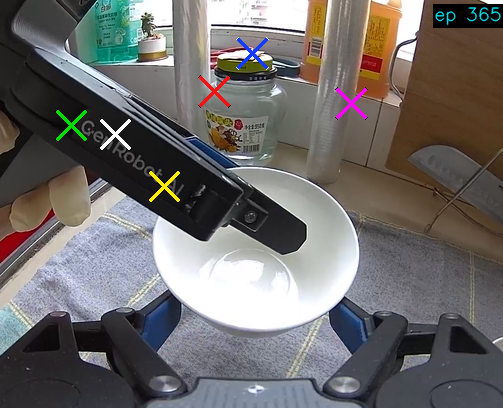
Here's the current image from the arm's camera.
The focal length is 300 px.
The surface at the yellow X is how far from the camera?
3.0 inches from the camera.

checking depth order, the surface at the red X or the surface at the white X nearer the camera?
That would be the surface at the white X.

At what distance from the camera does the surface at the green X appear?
Around 2.6 inches.

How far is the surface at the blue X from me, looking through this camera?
About 14.0 inches from the camera.

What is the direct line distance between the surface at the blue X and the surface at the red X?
I'd say 2.7 inches.

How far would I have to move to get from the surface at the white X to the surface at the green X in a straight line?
Around 0.5 inches.

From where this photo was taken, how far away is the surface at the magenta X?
The depth is 13.1 inches.

